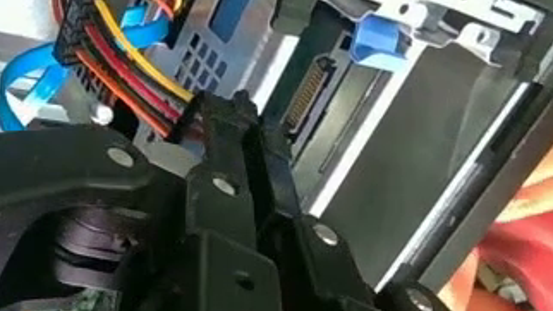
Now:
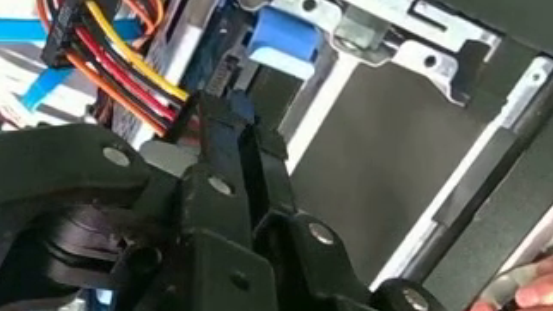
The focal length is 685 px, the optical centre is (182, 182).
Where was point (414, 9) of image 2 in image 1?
[495, 4]
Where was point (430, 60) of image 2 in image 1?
[480, 36]
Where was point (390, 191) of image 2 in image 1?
[394, 129]
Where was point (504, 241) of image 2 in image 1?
[527, 167]
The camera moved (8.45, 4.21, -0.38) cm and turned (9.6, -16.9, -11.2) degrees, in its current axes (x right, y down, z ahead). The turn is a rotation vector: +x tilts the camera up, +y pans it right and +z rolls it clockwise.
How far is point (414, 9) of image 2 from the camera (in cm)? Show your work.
Match in image 1: (495, 4)
Lens distortion: small
With the camera's turn undone = (495, 4) rotated by (-9.6, 16.9, 11.2) degrees = (799, 195)
Disparity in x = 799 - 414 = 385 px
Pixels from centre = 799 - 182 = 617 px
Depth = (focal length * move right - pixels from centre * move ahead) / disparity = (685 * 8.45 - 617 * (-0.38)) / 385 = (5788.25 - (-234.46)) / 385 = 6022.71 / 385 = 15.6 cm
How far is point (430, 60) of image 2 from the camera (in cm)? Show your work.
Match in image 1: (480, 36)
Lens distortion: small
With the camera's turn undone = (480, 36) rotated by (-9.6, 16.9, 11.2) degrees = (774, 229)
Disparity in x = 774 - 430 = 344 px
Pixels from centre = 774 - 182 = 592 px
Depth = (focal length * move right - pixels from centre * move ahead) / disparity = (685 * 8.45 - 592 * (-0.38)) / 344 = (5788.25 - (-224.96)) / 344 = 6013.21 / 344 = 17.5 cm
